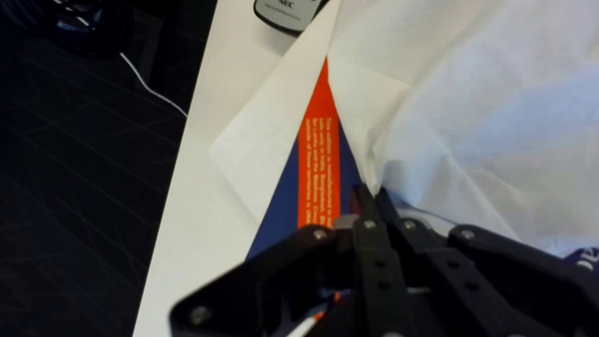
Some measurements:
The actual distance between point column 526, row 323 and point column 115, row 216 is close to 2.06 meters.
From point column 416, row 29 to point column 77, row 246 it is 2.33 meters.
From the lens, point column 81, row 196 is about 2.01 meters away.
